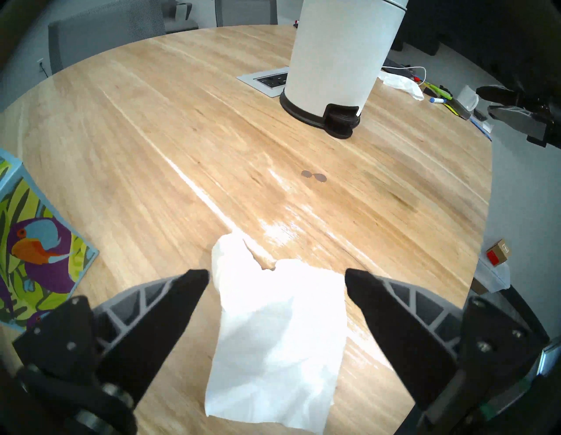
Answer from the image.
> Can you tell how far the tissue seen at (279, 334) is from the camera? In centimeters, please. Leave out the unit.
18.7
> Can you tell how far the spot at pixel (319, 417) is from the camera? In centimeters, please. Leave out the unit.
15.0
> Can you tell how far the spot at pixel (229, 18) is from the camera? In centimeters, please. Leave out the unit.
85.0
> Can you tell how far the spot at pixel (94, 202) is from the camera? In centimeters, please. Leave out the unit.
22.7
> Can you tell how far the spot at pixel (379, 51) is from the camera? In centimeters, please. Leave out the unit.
30.3
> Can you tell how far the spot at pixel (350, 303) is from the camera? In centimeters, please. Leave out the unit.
21.8
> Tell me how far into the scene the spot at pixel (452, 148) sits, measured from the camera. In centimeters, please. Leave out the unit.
49.9
